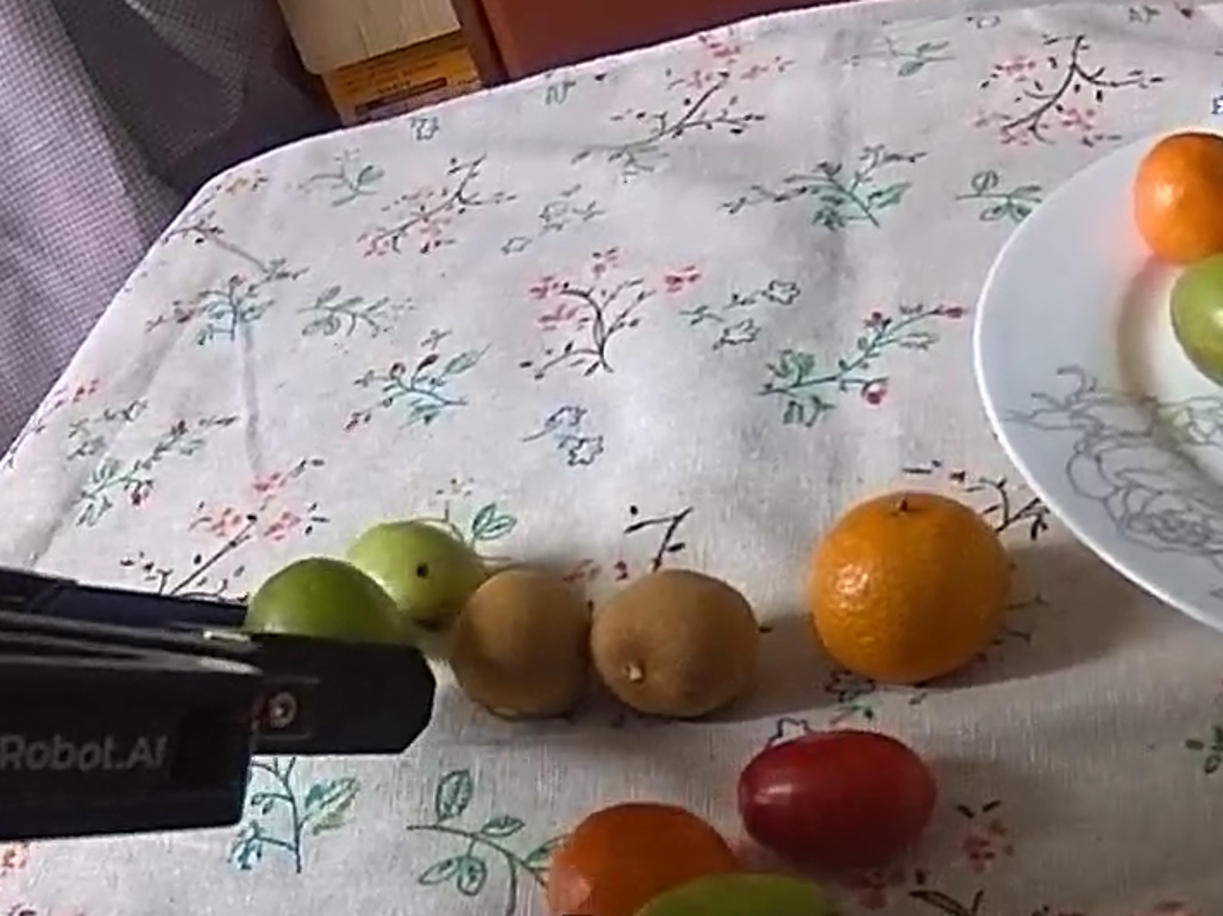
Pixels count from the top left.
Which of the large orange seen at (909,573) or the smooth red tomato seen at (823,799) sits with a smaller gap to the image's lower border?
The smooth red tomato
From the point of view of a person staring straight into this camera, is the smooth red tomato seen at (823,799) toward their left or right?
Left
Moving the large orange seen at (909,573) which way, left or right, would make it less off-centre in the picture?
Left
